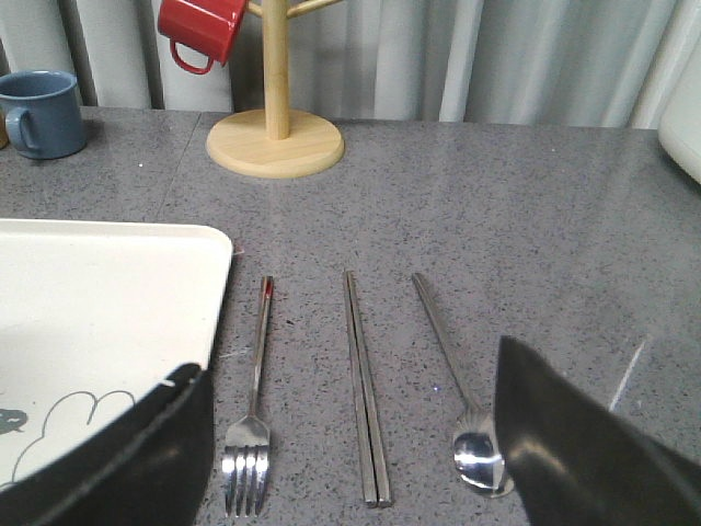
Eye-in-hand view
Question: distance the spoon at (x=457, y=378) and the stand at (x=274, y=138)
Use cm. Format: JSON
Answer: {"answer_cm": 34.5}

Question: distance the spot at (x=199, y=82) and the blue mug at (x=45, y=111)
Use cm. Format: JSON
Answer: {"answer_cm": 18.6}

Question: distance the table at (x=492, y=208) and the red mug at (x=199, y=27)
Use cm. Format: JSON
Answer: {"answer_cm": 32.3}

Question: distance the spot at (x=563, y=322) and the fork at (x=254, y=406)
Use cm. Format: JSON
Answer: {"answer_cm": 23.2}

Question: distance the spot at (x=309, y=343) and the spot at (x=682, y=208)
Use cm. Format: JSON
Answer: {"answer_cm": 41.2}

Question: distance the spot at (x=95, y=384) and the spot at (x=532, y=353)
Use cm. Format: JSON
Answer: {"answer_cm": 29.7}

